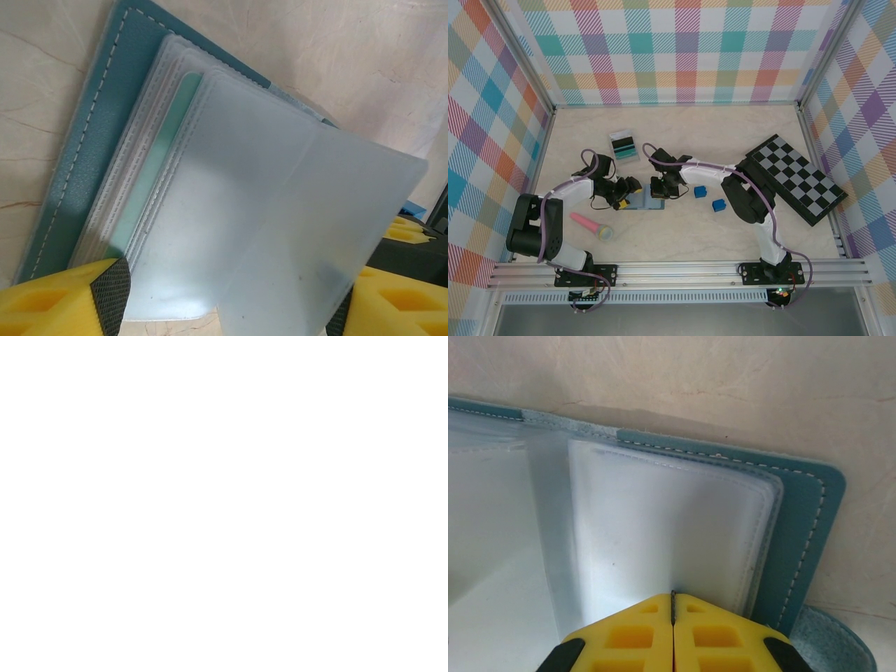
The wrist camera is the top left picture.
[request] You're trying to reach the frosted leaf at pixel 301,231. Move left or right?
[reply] Right.
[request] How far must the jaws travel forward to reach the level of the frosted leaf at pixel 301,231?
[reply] 0.8 cm.
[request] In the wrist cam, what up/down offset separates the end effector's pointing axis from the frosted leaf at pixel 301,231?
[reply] Up 1.1 cm.
